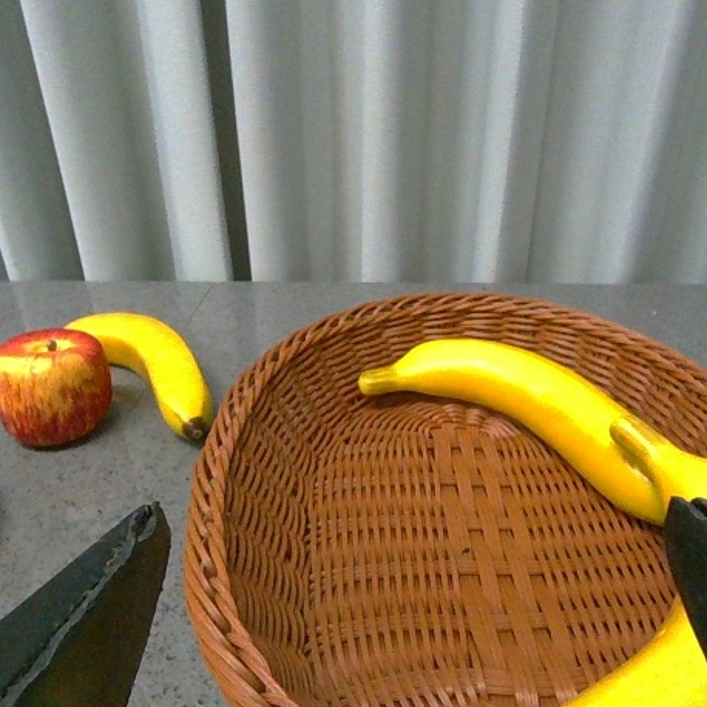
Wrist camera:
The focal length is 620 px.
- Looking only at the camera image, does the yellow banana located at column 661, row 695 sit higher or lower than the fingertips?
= Lower
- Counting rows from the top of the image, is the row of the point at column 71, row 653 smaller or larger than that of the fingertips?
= Larger
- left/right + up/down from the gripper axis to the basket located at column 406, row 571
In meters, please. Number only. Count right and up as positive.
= (0.018, -0.145)
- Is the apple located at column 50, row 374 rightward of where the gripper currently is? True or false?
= False
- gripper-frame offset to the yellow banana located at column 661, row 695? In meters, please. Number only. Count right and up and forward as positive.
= (0.085, -0.102, 0.034)
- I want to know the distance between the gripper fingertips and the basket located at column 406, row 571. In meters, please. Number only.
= 0.189
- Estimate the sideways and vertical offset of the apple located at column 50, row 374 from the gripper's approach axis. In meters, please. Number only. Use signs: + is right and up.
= (-0.182, -0.107)
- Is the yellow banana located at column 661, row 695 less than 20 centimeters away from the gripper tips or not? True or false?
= True
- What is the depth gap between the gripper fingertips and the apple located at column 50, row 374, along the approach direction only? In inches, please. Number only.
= 9.2
